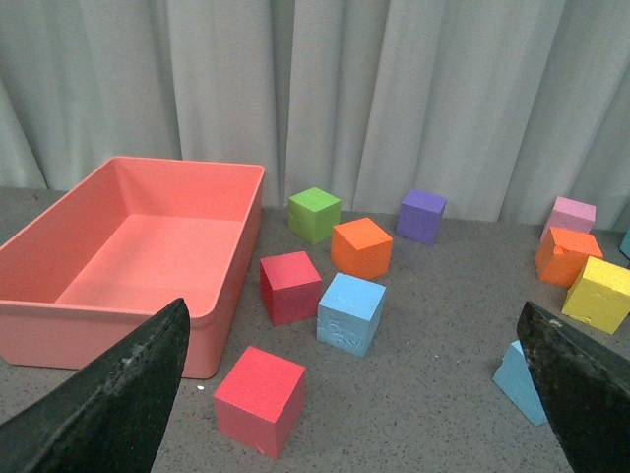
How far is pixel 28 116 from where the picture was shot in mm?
680

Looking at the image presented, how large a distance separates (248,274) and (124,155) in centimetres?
33.0

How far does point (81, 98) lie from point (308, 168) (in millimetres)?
402

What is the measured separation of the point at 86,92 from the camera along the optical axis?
652mm

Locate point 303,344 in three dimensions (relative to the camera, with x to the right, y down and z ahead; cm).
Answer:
(-1.3, 11.8, 45.5)

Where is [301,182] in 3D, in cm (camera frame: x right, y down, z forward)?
(-2.3, -10.6, 70.3)

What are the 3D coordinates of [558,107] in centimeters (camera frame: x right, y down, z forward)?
(38.5, -21.2, 61.3)

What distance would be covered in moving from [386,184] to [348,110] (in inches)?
5.62

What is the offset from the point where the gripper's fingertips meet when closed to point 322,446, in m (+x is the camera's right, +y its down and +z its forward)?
(-0.003, 0.167, 0.253)

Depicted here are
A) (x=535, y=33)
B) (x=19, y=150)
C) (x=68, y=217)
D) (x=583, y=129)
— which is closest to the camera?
(x=68, y=217)

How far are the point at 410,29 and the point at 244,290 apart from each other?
1.411 ft

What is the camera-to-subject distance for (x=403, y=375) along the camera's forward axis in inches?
16.74

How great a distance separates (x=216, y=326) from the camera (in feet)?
1.236

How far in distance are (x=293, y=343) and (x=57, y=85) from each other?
1.924 ft

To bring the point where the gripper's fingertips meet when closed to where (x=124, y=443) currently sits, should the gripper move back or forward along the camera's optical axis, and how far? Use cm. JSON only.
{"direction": "back", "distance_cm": 2.9}

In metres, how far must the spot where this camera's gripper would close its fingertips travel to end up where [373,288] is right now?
0.355

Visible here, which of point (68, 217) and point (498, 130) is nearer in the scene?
point (68, 217)

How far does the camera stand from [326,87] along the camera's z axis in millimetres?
606

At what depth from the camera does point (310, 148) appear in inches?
26.15

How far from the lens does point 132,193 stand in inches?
25.53

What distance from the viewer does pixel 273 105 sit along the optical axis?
63.9cm

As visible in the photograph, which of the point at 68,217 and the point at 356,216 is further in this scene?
the point at 356,216

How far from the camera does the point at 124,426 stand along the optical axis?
0.238ft

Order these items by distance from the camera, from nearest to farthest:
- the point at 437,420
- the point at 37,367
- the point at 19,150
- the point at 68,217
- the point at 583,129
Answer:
1. the point at 437,420
2. the point at 37,367
3. the point at 68,217
4. the point at 583,129
5. the point at 19,150

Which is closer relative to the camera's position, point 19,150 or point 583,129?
point 583,129

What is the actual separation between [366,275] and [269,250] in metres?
0.157

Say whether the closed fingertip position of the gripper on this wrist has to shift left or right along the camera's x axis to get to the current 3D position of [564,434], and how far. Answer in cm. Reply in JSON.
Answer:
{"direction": "right", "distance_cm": 4.4}
